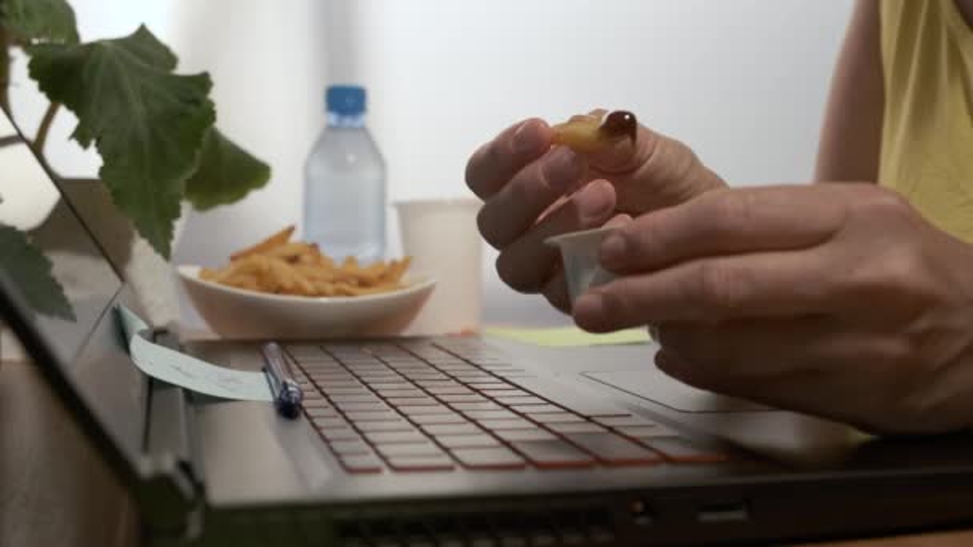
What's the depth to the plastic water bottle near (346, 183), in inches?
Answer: 39 in
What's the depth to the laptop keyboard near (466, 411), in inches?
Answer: 22 in
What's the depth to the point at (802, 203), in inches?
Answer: 20 in
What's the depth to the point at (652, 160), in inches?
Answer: 28 in
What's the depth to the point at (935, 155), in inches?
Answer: 32 in
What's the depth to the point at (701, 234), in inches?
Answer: 20 in
